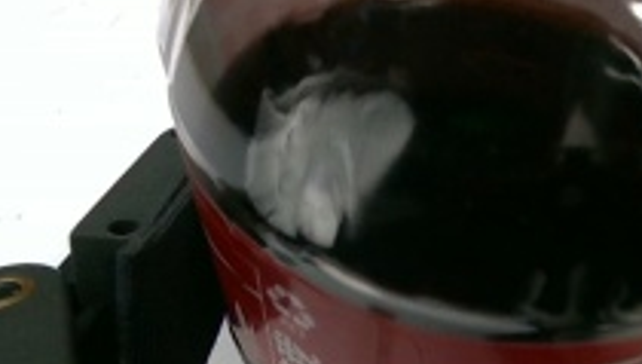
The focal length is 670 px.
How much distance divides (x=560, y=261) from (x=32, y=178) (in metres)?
0.218

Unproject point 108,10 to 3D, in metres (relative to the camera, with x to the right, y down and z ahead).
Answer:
(-0.090, -0.074, 0.294)

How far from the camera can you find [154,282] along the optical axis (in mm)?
80

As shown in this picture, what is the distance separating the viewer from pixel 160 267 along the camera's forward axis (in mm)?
81

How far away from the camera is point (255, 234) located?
6.5cm

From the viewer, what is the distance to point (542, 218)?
0.188 ft

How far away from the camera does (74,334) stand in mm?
72

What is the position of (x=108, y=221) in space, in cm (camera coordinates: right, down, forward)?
(-2.5, 0.5, 8.2)

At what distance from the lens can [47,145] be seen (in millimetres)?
248

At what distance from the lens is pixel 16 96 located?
26.3cm

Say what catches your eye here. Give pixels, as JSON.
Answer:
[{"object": "cola bottle", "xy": [518, 166]}]

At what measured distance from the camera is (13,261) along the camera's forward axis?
22.0 centimetres
